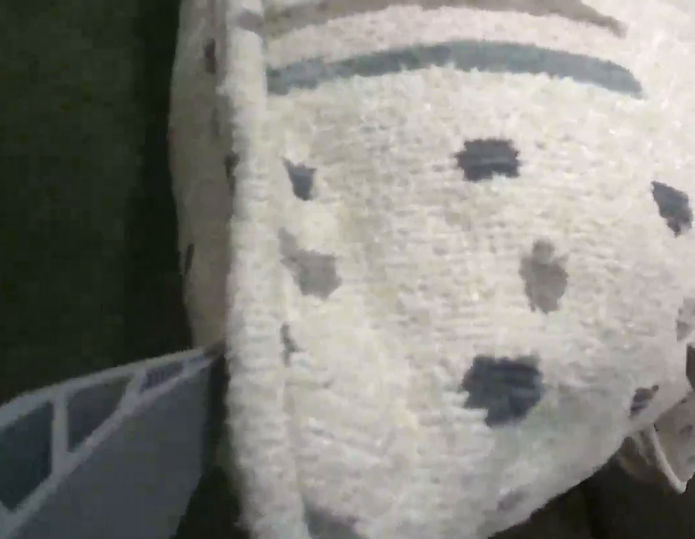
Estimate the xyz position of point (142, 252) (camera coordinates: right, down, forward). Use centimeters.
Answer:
(-7.3, -0.5, 24.0)

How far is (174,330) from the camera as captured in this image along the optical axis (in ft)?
0.765

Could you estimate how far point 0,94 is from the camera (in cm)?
24.3

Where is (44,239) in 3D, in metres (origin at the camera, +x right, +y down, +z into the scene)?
(-0.102, -0.009, 0.226)

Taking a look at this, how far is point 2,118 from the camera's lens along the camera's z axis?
23.9 cm

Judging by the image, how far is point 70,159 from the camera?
0.243 metres

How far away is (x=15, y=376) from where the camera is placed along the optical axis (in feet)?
0.665

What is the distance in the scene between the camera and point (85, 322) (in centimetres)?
22.0

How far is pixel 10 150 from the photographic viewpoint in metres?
0.235

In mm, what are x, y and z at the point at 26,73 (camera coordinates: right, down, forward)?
(-126, -73, 252)

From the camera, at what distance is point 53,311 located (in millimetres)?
217

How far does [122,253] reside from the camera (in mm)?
236
